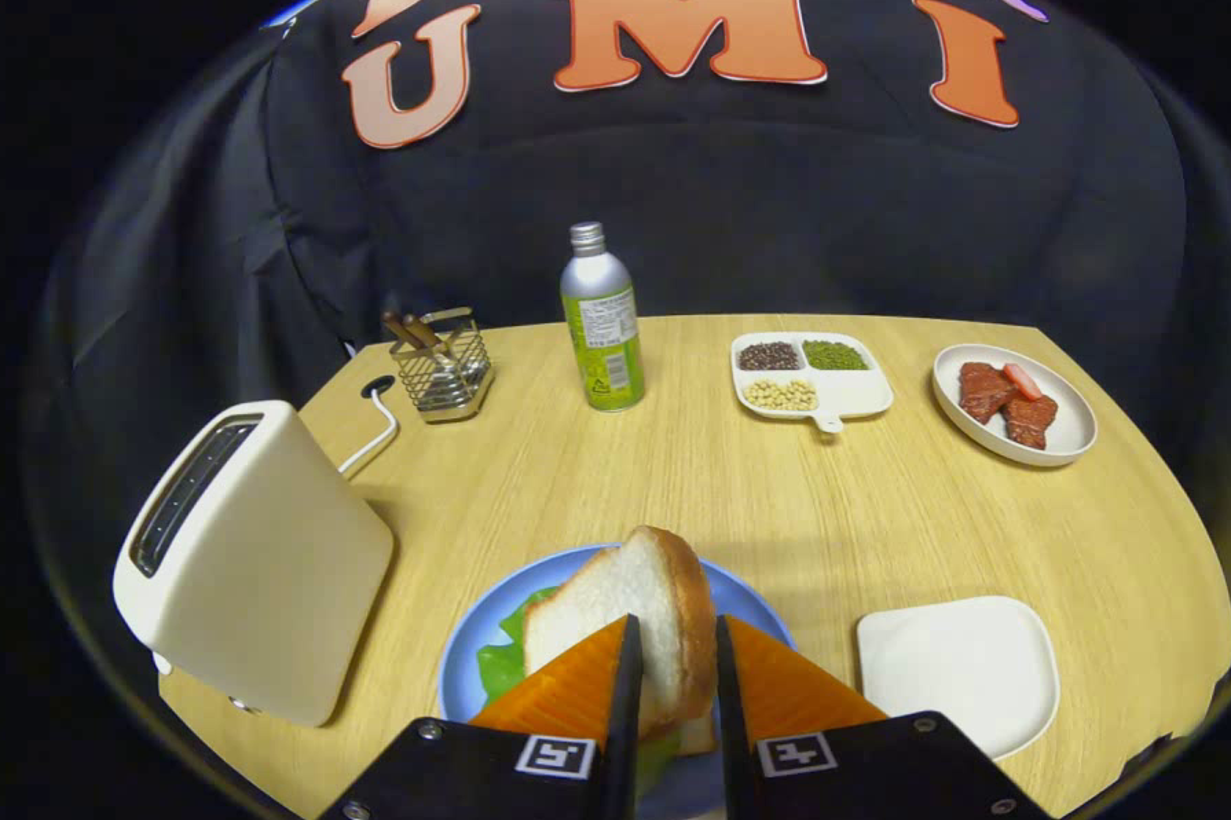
Input: Does the metal bottle fit in 12 cm of space side to side?
a: No
b: Yes
Output: b
Input: Give me the range from the camera to the plate at (852, 391).
a: 20.1 cm
b: 43.1 cm
Output: b
